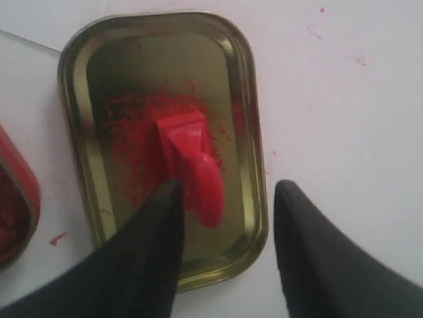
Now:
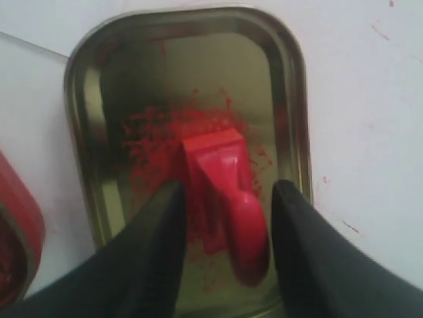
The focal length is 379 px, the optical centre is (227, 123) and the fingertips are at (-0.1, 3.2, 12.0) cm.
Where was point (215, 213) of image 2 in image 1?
[183, 177]
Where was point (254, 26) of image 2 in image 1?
[213, 28]
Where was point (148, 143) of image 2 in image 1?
[127, 122]
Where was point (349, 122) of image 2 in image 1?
[292, 106]
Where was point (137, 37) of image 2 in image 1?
[118, 36]
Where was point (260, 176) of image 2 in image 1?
[221, 150]
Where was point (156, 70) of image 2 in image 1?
[134, 62]
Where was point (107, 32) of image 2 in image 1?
[93, 32]
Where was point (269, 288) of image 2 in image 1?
[233, 242]
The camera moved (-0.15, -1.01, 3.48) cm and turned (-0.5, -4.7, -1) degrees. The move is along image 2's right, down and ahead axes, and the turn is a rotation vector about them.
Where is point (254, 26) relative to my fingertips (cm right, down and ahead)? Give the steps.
Match in image 1: (213, 28)
Lens distortion: small
With the camera's turn undone = (213, 28) rotated by (0.5, 4.7, 1) degrees = (246, 24)
Parallax in x = 246 - 254 = -8 px, too small to triangulate
Depth by eye ~ 14.2 cm
Right of the camera = (x - centre x) * depth / focal length = (254 - 227) * 14.2 / 379 = 1.0 cm
Down from the camera = (y - centre y) * depth / focal length = (26 - 123) * 14.2 / 379 = -3.6 cm
From the fingertips = (right, down, depth) - fingertips = (1.0, -3.6, 14.2) - (-0.1, 3.2, 12.0) = (1.1, -6.8, 2.2) cm
Between the fingers? no
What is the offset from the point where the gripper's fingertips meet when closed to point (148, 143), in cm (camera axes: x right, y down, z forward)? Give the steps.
Match in image 1: (127, 122)
Lens distortion: small
With the camera's turn undone = (127, 122) rotated by (0.5, 4.7, 1) degrees = (160, 117)
Parallax in y = 117 - 143 = -26 px
Pixels from centre = 117 - 123 = -6 px
Depth = (focal length * move down - pixels from centre * move ahead) / parallax = (379 * (-1.01) - (-6) * 3.48) / (-26) = (-382.79 - (-20.88)) / (-26) = -361.91 / (-26) = 13.9 cm
Right of the camera = (x - centre x) * depth / focal length = (148 - 227) * 13.9 / 379 = -2.9 cm
Down from the camera = (y - centre y) * depth / focal length = (143 - 123) * 13.9 / 379 = 0.7 cm
From the fingertips = (right, down, depth) - fingertips = (-2.9, 0.7, 13.9) - (-0.1, 3.2, 12.0) = (-2.8, -2.5, 1.9) cm
Between the fingers? no
